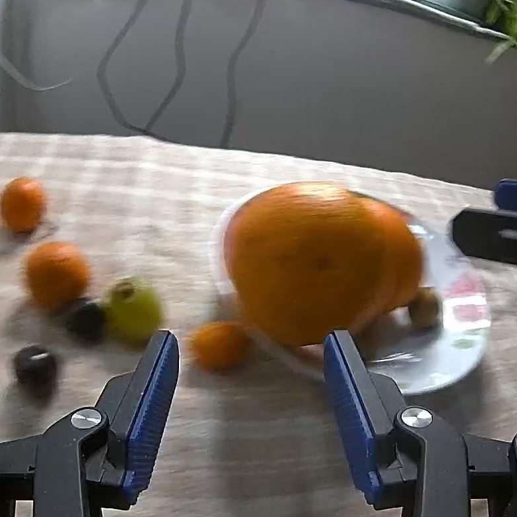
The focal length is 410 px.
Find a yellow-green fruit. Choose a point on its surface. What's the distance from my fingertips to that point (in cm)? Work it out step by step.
Where the fingertips would meet: pixel (250, 342), depth ≈ 13.1 cm
Yellow-green fruit: pixel (132, 305), depth ≈ 19.7 cm
Ahead = object depth - fingertip depth = 19.7 - 13.1 = 6.6 cm
Right of the fingertips ≈ -6.0 cm
Down from the fingertips ≈ 0.0 cm
Straight-line distance = sqrt(ahead^2 + right^2 + down^2) = sqrt(6.6^2 + (-6.0)^2 + 0.0^2) = 8.9 cm
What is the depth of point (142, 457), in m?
0.08
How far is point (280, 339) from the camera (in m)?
0.17
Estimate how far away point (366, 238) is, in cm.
16.3
